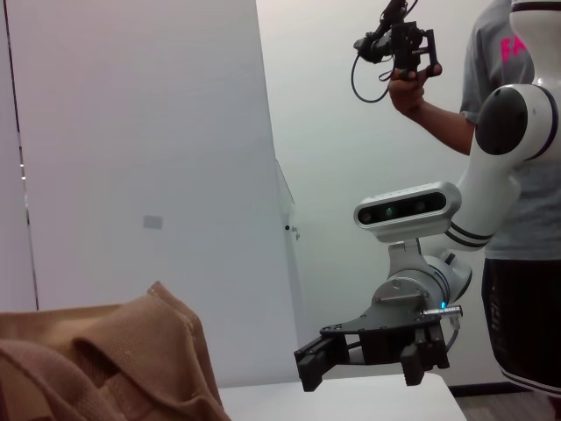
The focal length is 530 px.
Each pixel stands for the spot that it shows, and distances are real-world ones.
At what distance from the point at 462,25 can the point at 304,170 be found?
90.4cm

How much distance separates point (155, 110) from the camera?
34.26 inches

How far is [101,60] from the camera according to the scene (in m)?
0.88

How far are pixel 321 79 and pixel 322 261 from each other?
756mm

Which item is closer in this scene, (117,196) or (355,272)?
(117,196)

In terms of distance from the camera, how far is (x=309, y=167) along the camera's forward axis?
2.20m

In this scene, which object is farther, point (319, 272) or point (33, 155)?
point (319, 272)

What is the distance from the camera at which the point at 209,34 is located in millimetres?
861

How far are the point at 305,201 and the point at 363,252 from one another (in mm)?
317

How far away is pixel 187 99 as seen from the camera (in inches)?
34.02

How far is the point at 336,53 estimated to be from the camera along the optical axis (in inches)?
87.03

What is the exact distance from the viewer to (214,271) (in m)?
0.87

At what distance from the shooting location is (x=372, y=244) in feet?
7.18

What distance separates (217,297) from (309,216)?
1370 millimetres

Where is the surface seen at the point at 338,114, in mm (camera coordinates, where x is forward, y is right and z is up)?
(2199, 263, 406)

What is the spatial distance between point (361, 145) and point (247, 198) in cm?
141.0

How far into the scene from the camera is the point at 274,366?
33.90 inches

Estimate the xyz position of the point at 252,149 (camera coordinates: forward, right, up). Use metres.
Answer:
(0.855, -0.035, 0.102)

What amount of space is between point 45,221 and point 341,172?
1.47 m

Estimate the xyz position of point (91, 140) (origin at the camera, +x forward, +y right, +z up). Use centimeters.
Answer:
(88.3, -30.1, 11.9)

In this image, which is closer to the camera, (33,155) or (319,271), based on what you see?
(33,155)
